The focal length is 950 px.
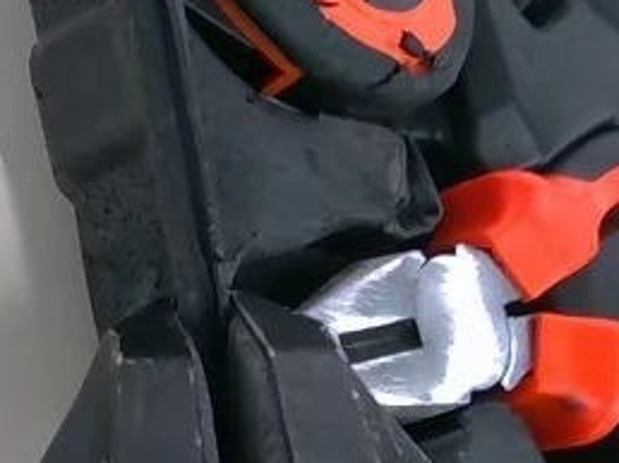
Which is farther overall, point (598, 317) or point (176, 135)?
point (598, 317)

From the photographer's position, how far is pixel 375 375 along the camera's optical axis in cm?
11.7

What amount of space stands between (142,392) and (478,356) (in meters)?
0.06

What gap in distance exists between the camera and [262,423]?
7.5 centimetres

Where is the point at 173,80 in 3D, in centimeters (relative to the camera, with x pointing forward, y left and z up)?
(10.0, 1.4, 1.6)

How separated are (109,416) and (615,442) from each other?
0.09m

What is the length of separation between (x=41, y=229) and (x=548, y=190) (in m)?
0.07

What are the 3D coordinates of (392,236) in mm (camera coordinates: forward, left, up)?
(128, -10, -1)

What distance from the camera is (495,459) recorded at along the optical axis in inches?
4.95

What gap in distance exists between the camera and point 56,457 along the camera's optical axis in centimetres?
7.0

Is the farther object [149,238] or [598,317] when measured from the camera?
[598,317]

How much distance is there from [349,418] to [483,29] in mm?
95

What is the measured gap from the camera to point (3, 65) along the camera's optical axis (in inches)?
5.00

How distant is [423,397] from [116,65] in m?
0.05

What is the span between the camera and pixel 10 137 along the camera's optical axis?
0.12 meters

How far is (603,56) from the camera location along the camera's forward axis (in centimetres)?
17.3

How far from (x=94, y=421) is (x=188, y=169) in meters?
0.03

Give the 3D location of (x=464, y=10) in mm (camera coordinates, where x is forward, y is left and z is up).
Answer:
(142, -21, 31)

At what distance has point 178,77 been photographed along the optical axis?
10.0 centimetres

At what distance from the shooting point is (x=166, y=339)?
0.282 ft
